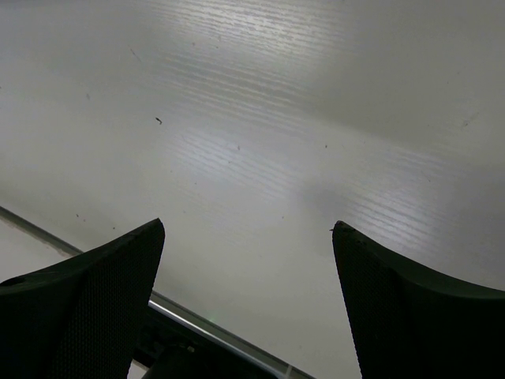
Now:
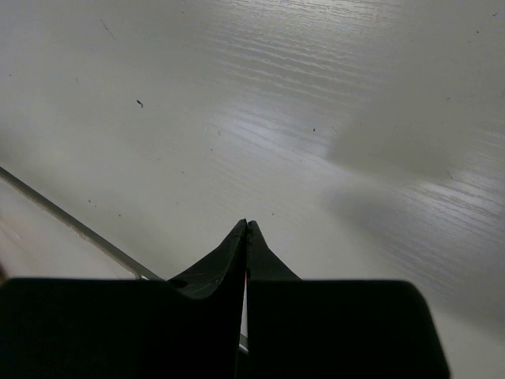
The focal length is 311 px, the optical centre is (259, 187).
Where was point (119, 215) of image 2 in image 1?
[113, 227]
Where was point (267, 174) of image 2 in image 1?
[281, 183]
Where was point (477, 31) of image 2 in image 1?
[446, 82]
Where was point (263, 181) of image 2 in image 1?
[277, 188]
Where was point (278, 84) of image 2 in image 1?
[298, 109]
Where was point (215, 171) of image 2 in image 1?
[230, 181]
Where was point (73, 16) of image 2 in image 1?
[97, 40]
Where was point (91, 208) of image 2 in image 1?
[78, 223]
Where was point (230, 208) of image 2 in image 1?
[240, 214]
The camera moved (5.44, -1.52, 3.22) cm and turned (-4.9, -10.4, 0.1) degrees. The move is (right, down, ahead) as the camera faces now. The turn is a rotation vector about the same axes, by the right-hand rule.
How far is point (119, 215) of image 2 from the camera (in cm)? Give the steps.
Same point in image 1: (113, 227)
Lens distortion: small
With the camera's turn undone = (113, 227) rotated by (4.9, 10.4, -0.1) degrees = (178, 199)
Shift in x = 178 − 119 = 59 px
Pixels from centre = 178 − 259 = -81 px
Depth = (focal length × move right − pixels from centre × move ahead) / shift = (311 × 5.44 − (-81) × 3.22) / 59 = (1691.84 − (-260.82)) / 59 = 1952.66 / 59 = 33.1 cm
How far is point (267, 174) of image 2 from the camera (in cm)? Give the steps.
Same point in image 1: (281, 183)
Lens distortion: small
With the camera's turn undone = (281, 183) rotated by (4.9, 10.4, -0.1) degrees = (339, 156)
Shift in x = 339 − 267 = 72 px
Pixels from centre = 339 − 259 = 80 px
Depth = (focal length × move right − pixels from centre × move ahead) / shift = (311 × 5.44 − 80 × 3.22) / 72 = (1691.84 − 257.6) / 72 = 1434.24 / 72 = 19.9 cm
